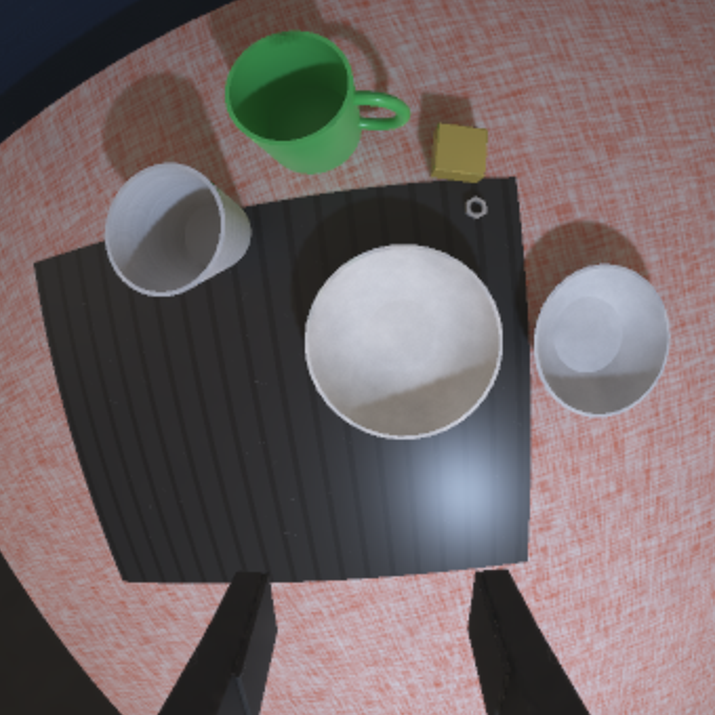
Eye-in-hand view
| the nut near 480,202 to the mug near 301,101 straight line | 16.7 centimetres |
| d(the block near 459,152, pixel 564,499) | 32.6 centimetres |
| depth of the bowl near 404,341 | 40.2 centimetres |
